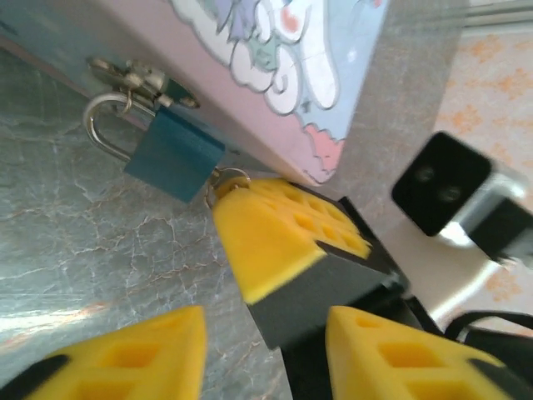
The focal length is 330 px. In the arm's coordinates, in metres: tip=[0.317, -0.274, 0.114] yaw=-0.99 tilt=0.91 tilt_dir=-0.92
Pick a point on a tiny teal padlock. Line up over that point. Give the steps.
Tiny teal padlock: pixel (176, 156)
Where the gripper would land: (94, 225)
Offset right in the picture ≈ 0.004 m
Offset up in the picture ≈ 0.041 m
Picture right, in the arm's axes = (cos(yaw), sin(yaw)) = (cos(-0.99), sin(-0.99)) = (0.549, -0.836)
Picture up, in the arm's axes = (-sin(yaw), cos(yaw)) = (0.836, 0.549)
Move = offset right × picture right + offset up × picture up = 0.004 × (0.549, -0.836) + 0.041 × (0.836, 0.549) = (0.036, 0.019) m
New position = tip + move = (0.317, -0.274) + (0.036, 0.019) = (0.353, -0.255) m
Distance to move = √(0.036² + 0.019²) = 0.041 m
Already lined up (within 0.02 m)? 0.041 ≥ 0.02, so no
